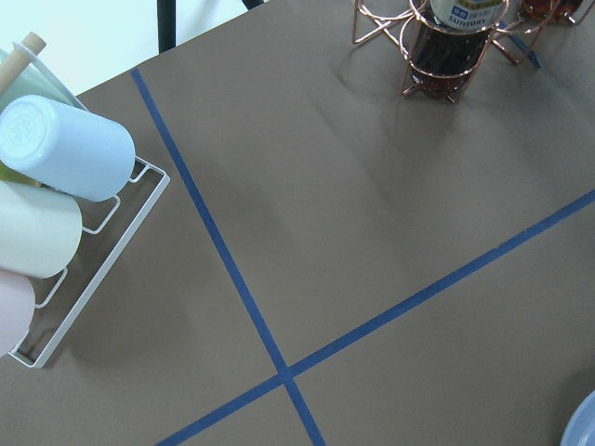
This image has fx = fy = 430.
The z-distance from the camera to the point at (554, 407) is 368 millimeters.
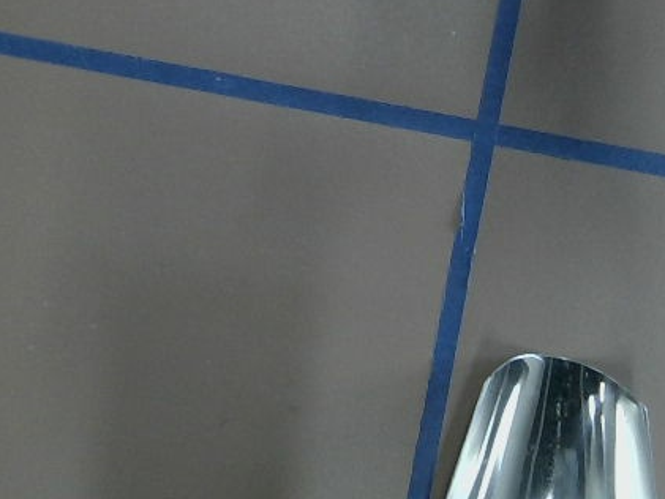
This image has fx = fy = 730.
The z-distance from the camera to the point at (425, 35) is 338 millimeters.
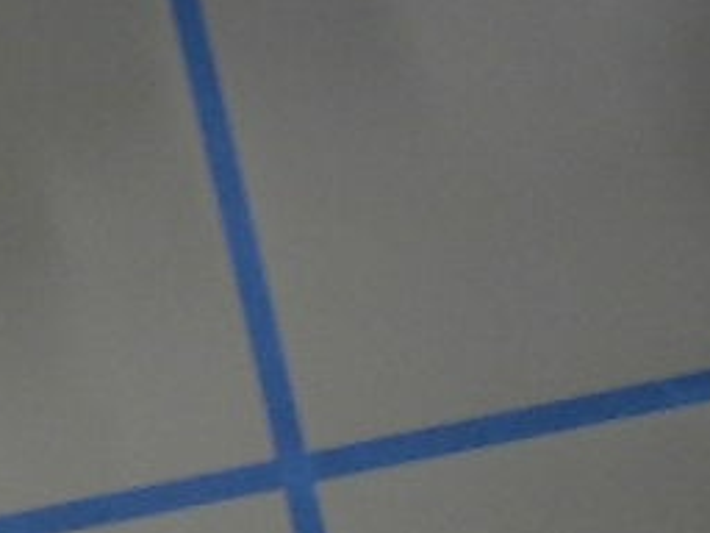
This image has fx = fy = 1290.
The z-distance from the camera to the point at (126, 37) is 420 millimeters.
